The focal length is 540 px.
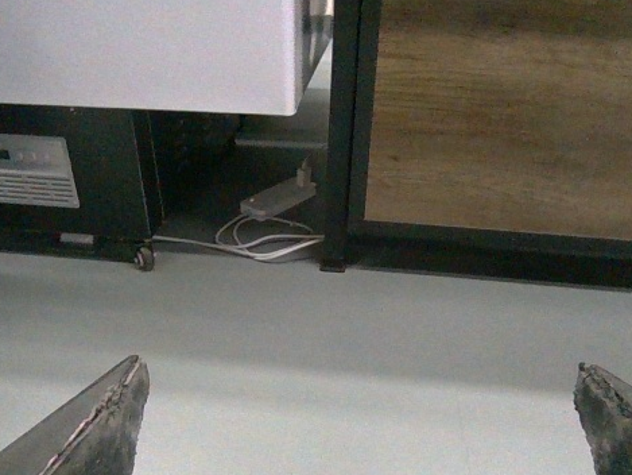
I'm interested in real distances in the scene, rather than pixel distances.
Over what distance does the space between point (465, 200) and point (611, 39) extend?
32.6 centimetres

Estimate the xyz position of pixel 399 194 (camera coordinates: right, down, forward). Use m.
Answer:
(0.151, -0.076, 0.976)

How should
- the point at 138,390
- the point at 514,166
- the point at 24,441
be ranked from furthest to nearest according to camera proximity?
the point at 514,166
the point at 138,390
the point at 24,441

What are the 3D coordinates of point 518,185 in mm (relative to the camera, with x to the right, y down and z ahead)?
(353, -90, 944)

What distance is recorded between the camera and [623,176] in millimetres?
916

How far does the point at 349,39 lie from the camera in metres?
0.855

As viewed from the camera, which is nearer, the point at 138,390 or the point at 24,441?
the point at 24,441

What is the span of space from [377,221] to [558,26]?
16.75 inches

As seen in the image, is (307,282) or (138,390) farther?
(307,282)

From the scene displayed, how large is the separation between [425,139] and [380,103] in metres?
0.098

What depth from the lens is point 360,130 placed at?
3.034 feet

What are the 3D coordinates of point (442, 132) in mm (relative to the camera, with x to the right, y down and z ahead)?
(213, -175, 914)

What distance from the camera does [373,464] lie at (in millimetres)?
695

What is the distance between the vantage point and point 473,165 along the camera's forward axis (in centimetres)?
93.5

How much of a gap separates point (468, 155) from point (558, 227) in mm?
221

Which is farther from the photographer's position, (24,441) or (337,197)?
(337,197)

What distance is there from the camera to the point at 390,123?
916mm

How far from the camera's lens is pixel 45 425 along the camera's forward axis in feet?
0.248

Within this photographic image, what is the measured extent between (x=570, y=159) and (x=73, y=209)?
91.4cm

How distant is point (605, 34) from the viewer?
81.7 centimetres

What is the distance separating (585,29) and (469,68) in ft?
0.568

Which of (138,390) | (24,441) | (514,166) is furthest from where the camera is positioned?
(514,166)

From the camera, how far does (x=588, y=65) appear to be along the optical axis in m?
0.841
